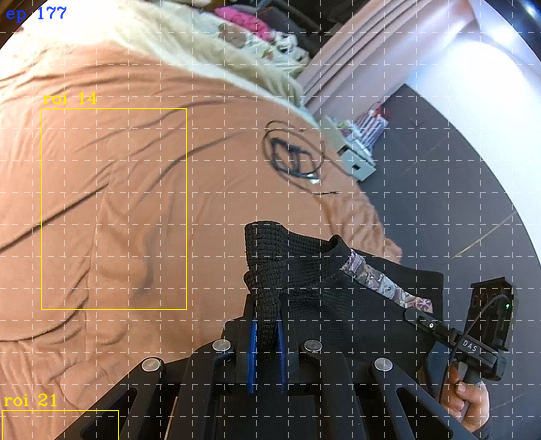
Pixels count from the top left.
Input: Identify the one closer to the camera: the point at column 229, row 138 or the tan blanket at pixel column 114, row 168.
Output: the tan blanket at pixel column 114, row 168
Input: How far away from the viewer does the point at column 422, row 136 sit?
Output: 130.4 cm
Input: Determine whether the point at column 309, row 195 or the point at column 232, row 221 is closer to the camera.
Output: the point at column 232, row 221
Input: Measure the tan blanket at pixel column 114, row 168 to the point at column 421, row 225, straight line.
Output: 160.0 cm
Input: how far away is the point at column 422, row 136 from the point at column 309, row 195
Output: 134.8 cm
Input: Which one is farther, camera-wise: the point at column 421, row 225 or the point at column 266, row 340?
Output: the point at column 421, row 225
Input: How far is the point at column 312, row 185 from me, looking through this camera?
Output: 62.9 cm
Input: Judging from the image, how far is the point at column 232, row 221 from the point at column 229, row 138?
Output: 23.6 cm
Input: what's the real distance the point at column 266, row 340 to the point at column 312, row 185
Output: 56.4 cm
